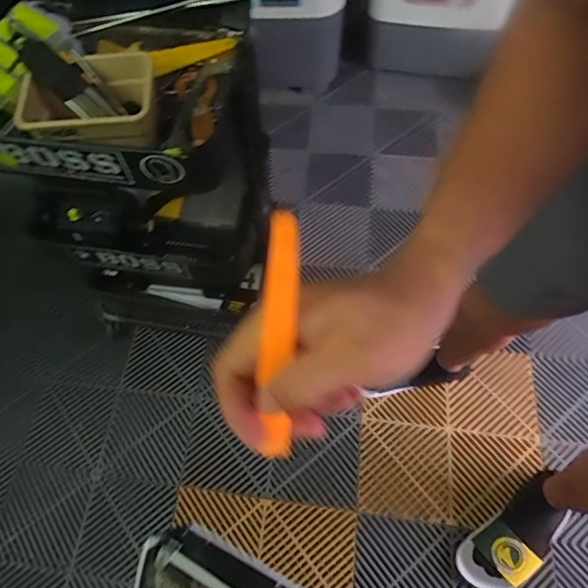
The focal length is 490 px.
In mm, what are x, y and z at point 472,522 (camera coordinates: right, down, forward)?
(371, 478, 1077)

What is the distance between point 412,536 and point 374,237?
0.733 m

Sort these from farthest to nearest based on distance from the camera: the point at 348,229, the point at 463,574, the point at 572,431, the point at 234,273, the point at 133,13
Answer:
the point at 348,229
the point at 572,431
the point at 463,574
the point at 234,273
the point at 133,13

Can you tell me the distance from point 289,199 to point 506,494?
2.946ft

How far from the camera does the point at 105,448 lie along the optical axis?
3.737 ft

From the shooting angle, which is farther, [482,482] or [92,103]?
[482,482]

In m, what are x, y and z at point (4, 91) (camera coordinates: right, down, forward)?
(-0.368, -0.257, 0.580)

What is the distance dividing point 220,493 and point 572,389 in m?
0.850

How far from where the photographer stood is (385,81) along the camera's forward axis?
1.601m

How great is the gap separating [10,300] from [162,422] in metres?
0.493

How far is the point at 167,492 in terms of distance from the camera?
111.7 cm

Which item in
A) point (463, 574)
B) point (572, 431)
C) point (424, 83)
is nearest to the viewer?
point (463, 574)

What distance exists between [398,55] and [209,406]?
1275 mm

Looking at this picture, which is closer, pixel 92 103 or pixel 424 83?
pixel 92 103

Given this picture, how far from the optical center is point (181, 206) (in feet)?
2.901

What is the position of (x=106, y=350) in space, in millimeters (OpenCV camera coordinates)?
(-475, 143, 1211)

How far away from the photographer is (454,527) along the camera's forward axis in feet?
3.531

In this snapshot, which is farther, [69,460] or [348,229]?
[348,229]

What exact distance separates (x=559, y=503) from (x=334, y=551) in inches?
17.50

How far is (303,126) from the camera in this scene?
152.2 cm

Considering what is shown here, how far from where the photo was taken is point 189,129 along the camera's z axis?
63.2cm

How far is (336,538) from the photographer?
1.065 meters

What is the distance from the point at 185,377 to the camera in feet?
3.929
